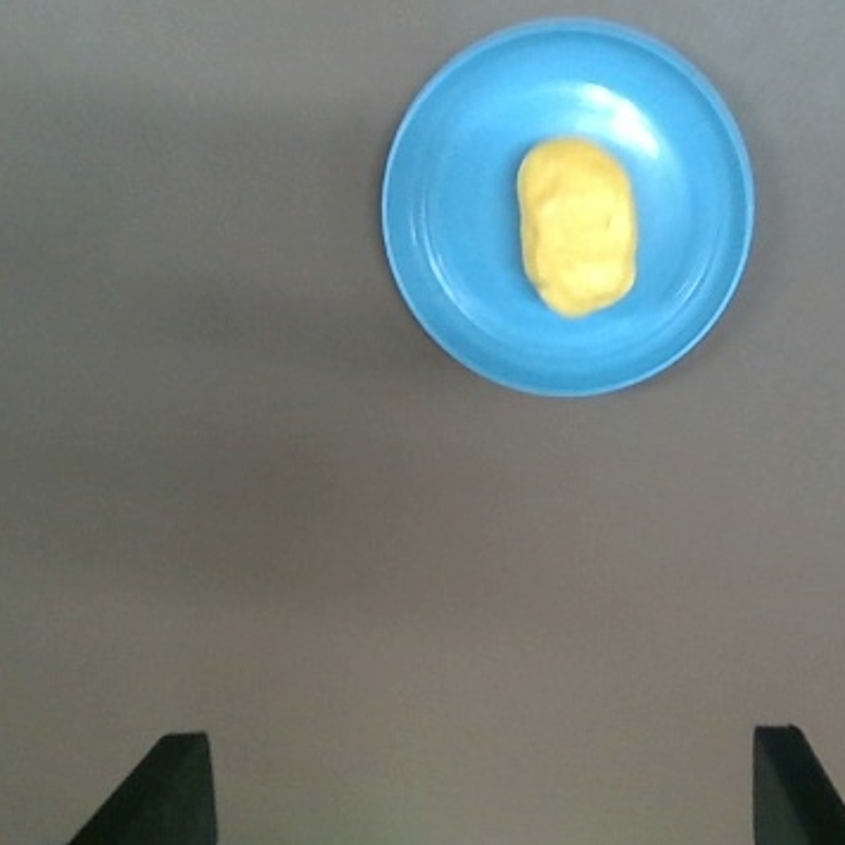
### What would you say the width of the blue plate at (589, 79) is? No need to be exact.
The width across the blue plate at (589, 79) works out to 8 inches.

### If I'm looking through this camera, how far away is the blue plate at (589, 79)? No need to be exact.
The depth of the blue plate at (589, 79) is 19 inches.

